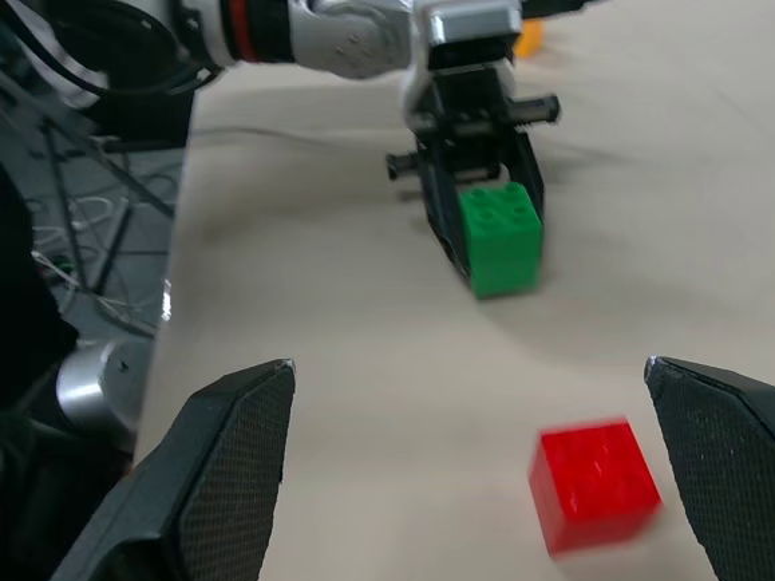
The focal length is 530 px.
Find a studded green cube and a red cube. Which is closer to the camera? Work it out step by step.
Studded green cube: pixel (503, 233), depth: about 22.9 cm
Red cube: pixel (596, 495), depth: about 15.8 cm
Depths: 15.8 < 22.9
Answer: red cube
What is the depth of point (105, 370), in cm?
36.9
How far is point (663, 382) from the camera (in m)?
0.095
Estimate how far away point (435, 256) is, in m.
0.281
